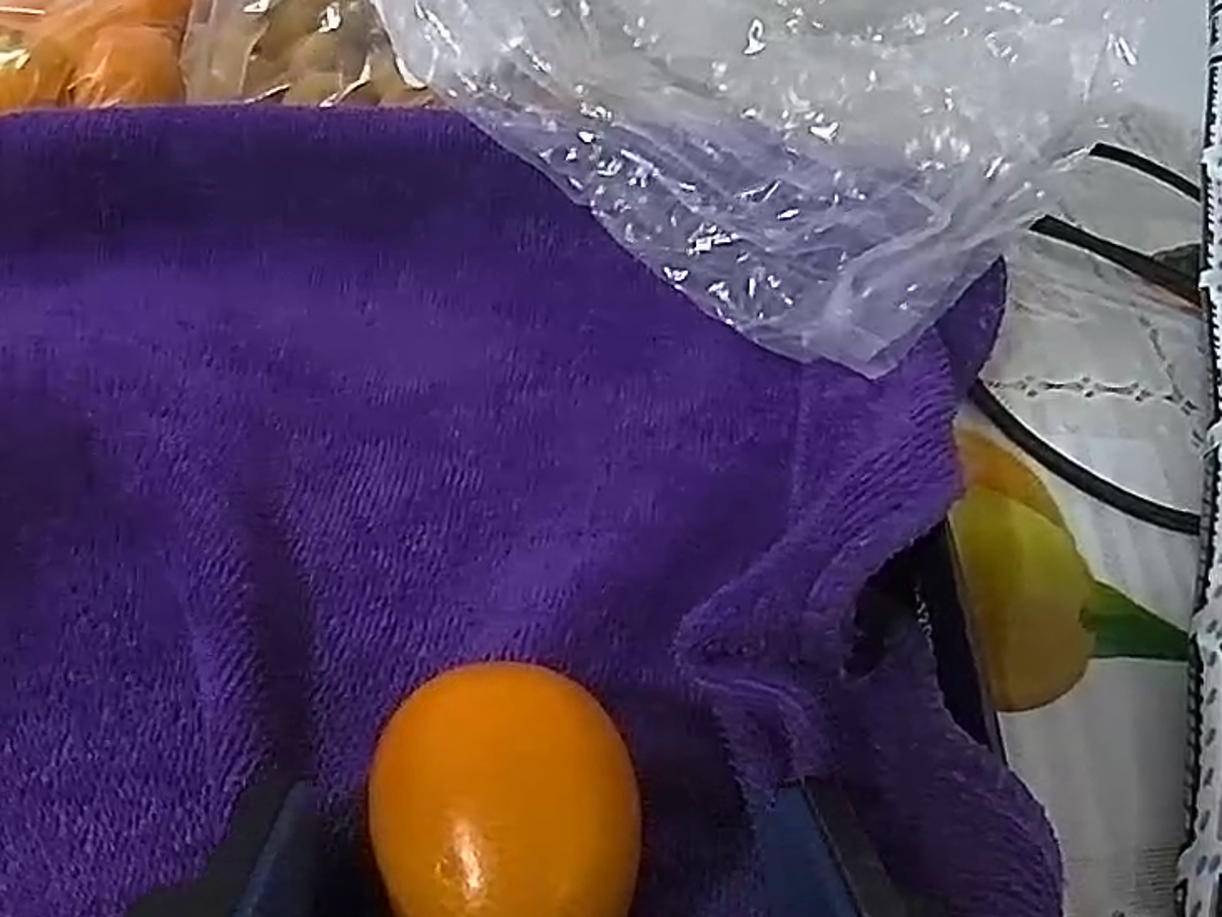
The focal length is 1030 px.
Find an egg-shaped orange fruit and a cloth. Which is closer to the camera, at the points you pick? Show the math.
Egg-shaped orange fruit: at (501, 782), depth ≈ 10.8 cm
Cloth: at (45, 473), depth ≈ 16.8 cm
Comparison: 10.8 < 16.8
Closer: egg-shaped orange fruit
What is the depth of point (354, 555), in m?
0.159
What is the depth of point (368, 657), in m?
0.146
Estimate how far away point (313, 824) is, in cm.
10.8
